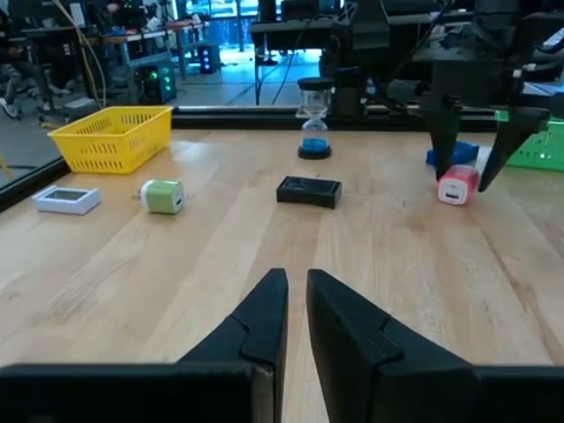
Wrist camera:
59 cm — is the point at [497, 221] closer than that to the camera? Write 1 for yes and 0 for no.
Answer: 1
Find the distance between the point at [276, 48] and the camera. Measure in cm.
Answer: around 104 cm
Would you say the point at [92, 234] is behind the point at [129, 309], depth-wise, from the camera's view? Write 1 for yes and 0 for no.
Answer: 1
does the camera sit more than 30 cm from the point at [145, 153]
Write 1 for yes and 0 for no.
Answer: 1
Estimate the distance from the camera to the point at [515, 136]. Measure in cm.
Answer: around 35 cm
